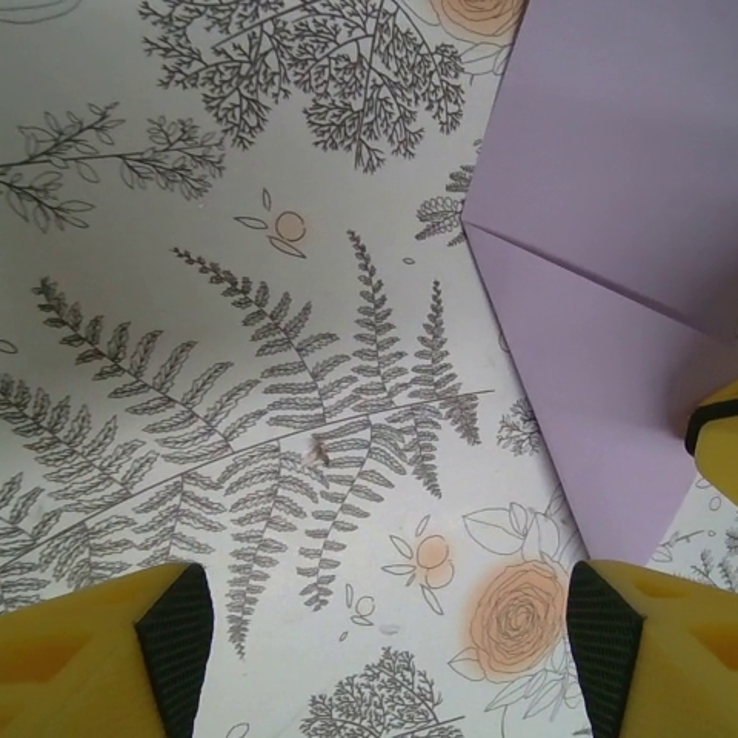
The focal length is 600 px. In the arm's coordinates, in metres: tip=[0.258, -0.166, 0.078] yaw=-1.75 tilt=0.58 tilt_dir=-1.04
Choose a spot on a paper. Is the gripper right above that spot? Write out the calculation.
Paper: pixel (651, 131)
Where the gripper would land: (272, 487)
Error right in the image ≈ 0.128 m
Error up in the image ≈ 0.101 m
Image right, in the arm's axes = (cos(yaw), sin(yaw)) = (cos(-1.75), sin(-1.75)) = (-0.178, -0.984)
Image up, in the arm's axes = (-sin(yaw), cos(yaw)) = (0.984, -0.178)
Move = error right × image right + error up × image up = 0.128 × (-0.178, -0.984) + 0.101 × (0.984, -0.178) = (0.077, -0.144) m
Goal = tip + move = (0.258, -0.166) + (0.077, -0.144) = (0.335, -0.310) m
Length of the move = √(0.077² + (-0.144)²) = 0.163 m
Lined up (within 0.02 m)? 0.163 ≥ 0.02, so no
